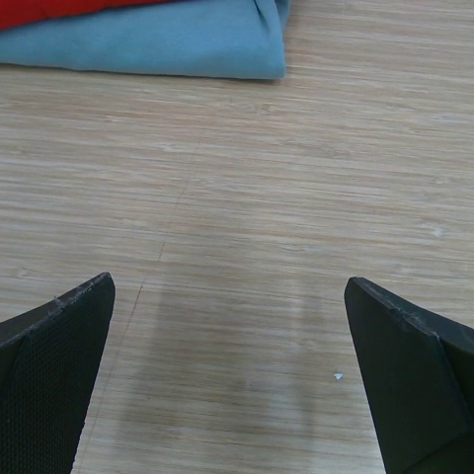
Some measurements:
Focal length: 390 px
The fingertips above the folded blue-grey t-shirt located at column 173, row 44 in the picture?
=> No.
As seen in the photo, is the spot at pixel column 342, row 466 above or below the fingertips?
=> In the photo, the spot at pixel column 342, row 466 is below the fingertips.
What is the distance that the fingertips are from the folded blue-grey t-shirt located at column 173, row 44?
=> It's 16.2 centimetres.
